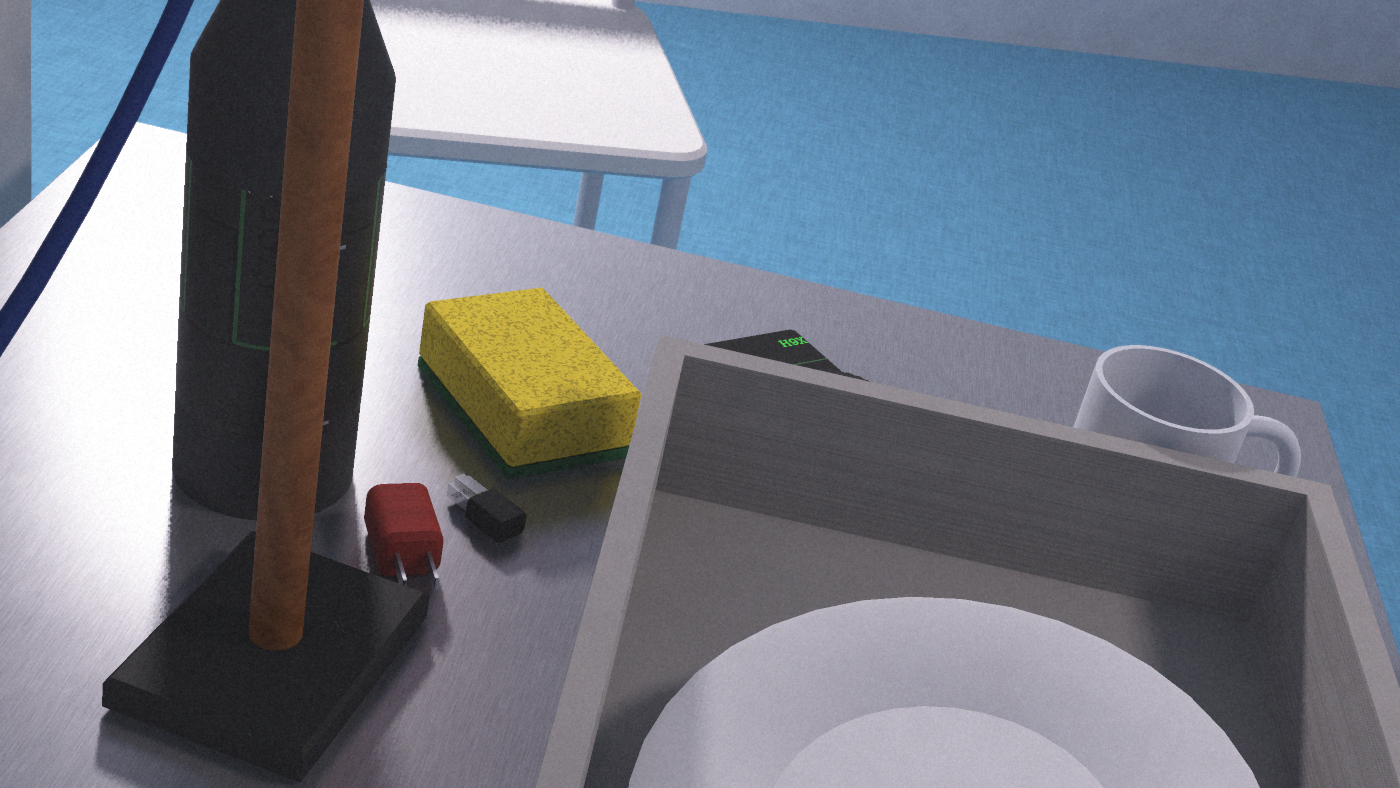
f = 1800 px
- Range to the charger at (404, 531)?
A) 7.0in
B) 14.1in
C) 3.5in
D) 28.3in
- D)
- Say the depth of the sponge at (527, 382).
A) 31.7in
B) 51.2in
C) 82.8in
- A)
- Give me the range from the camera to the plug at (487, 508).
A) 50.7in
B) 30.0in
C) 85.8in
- B)
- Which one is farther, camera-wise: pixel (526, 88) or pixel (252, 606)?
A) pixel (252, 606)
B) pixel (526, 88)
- B)
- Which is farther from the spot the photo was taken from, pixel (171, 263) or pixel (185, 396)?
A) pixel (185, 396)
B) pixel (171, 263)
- B)
